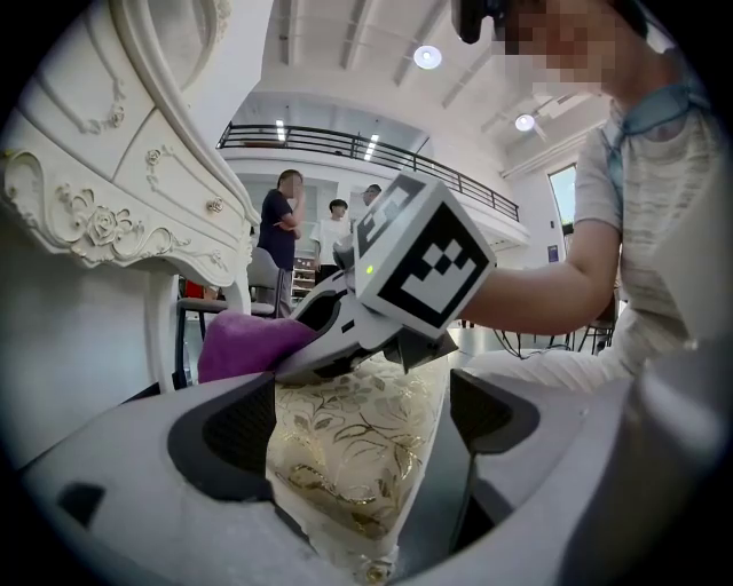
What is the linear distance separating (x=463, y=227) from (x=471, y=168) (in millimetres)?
5384

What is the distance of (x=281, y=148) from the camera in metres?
2.543

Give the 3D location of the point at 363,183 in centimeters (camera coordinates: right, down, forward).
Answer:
(-5.2, -179.3, 267.5)

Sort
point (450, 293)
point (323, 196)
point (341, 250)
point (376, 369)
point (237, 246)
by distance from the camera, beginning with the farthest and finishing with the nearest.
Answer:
point (323, 196), point (237, 246), point (376, 369), point (341, 250), point (450, 293)

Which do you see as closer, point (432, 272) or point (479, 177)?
point (432, 272)

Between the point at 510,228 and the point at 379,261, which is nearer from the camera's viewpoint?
the point at 379,261

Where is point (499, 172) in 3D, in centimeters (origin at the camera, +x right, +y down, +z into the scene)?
(392.0, -344.9, 376.3)

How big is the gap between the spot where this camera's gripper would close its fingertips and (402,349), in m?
0.022

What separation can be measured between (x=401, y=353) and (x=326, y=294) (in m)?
0.083

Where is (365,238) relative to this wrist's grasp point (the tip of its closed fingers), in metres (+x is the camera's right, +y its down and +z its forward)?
(-0.009, -0.088, 0.005)

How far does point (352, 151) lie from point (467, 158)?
3.107 metres

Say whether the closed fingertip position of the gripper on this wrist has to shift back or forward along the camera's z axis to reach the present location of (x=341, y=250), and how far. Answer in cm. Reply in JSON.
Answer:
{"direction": "forward", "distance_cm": 2.6}

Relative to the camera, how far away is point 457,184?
3.487 meters

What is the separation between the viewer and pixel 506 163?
146.73 inches

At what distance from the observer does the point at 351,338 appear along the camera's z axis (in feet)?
0.398

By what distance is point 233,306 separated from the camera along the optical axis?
1.514 ft

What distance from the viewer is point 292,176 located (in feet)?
3.812

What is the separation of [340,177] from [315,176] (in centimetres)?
41.2

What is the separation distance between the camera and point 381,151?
9.925 feet

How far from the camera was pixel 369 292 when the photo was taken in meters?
0.094

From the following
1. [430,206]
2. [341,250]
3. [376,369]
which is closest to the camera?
[430,206]

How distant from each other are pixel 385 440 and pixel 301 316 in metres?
0.127

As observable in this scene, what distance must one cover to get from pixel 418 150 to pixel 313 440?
520.8 cm

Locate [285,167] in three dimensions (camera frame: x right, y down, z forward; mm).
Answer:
(-1307, -1967, 2312)

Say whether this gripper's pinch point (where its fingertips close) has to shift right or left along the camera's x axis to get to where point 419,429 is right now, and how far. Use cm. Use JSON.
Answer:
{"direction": "right", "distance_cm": 3.0}

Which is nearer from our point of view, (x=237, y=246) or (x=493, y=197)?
(x=237, y=246)

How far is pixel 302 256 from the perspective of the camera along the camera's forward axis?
4043 mm
